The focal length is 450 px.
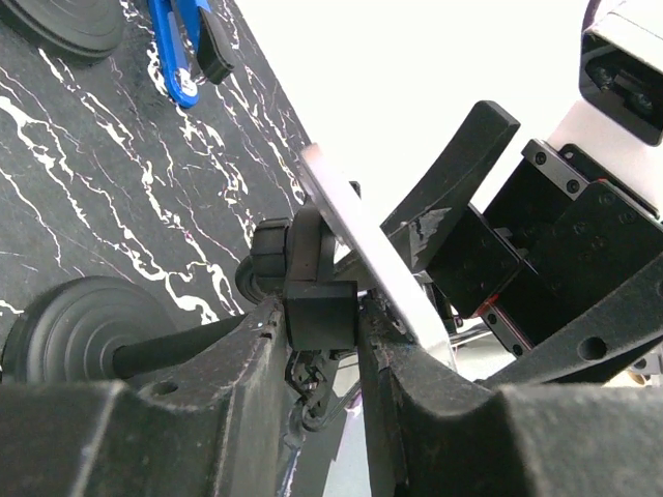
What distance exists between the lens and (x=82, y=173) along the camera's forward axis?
0.987ft

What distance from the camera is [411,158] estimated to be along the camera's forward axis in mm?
681

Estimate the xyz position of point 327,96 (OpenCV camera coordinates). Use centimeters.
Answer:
(-0.5, -22.1, 65.3)

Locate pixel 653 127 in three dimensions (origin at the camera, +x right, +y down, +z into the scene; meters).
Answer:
(0.119, -0.045, 0.165)

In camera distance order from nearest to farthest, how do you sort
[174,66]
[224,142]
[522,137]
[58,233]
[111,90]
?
[58,233] → [111,90] → [174,66] → [224,142] → [522,137]

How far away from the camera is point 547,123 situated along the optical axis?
0.615 m

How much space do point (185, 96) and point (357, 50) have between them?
0.292 m

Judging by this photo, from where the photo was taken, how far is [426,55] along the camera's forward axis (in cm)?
60.0

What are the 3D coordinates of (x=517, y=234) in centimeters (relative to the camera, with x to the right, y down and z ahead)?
(9.3, -0.7, 22.3)

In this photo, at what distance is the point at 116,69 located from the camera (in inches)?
14.08

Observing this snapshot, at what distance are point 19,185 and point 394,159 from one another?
1.704 feet

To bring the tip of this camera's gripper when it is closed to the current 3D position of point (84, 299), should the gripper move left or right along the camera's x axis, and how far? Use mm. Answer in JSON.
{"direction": "left", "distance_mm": 140}

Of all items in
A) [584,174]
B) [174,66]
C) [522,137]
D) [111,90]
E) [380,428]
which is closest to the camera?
[380,428]

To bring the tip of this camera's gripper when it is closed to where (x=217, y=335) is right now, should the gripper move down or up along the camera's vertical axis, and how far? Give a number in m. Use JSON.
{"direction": "down", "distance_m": 0.026}

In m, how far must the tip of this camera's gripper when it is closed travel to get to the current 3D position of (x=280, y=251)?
0.023

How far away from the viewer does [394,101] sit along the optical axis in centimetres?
64.0

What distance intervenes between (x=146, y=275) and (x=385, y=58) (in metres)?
0.451

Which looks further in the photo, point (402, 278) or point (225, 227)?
point (225, 227)

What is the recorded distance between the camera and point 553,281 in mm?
199

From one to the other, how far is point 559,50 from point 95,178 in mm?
558

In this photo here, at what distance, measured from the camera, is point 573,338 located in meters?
0.165

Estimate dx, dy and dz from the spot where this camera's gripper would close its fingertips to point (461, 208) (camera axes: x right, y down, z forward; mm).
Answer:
(69, -39, 77)

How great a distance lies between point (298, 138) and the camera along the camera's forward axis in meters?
0.631

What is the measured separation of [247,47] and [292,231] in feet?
1.642

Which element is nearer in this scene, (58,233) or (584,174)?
(584,174)

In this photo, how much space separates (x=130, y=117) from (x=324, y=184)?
30.1cm

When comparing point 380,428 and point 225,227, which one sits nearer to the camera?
point 380,428
